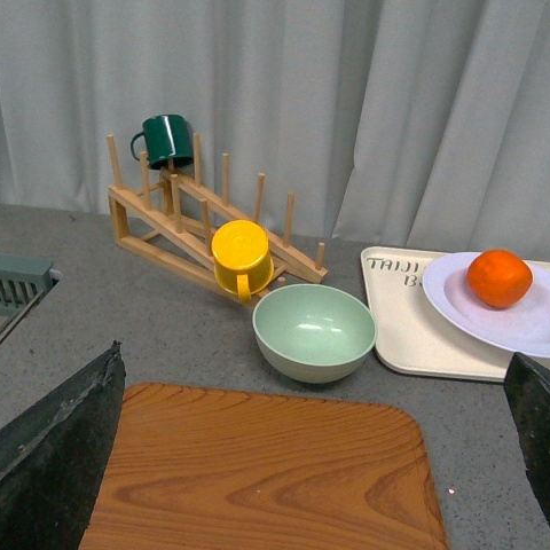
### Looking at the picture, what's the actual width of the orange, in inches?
Approximately 3.1 in.

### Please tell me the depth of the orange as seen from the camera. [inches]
Approximately 23.3 in.

